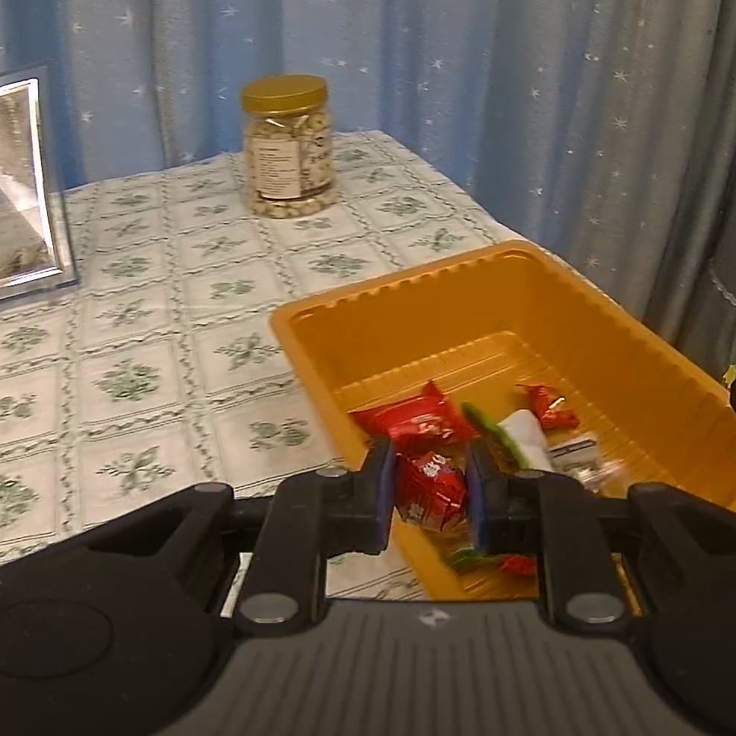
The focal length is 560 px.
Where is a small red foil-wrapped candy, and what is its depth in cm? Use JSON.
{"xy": [549, 405], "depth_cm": 35.4}
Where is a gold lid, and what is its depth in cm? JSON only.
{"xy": [287, 92], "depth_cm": 52.5}
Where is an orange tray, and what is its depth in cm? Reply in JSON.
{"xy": [490, 321], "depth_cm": 43.8}
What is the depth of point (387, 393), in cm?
38.8
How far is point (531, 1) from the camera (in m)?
0.83
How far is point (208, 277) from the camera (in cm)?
48.7
